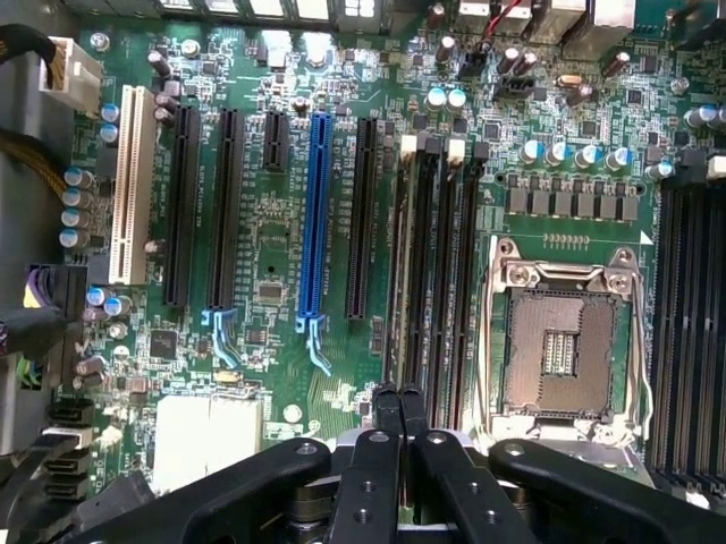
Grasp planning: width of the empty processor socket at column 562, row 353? 4.7 centimeters.
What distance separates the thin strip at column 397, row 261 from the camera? 20.4 centimeters.
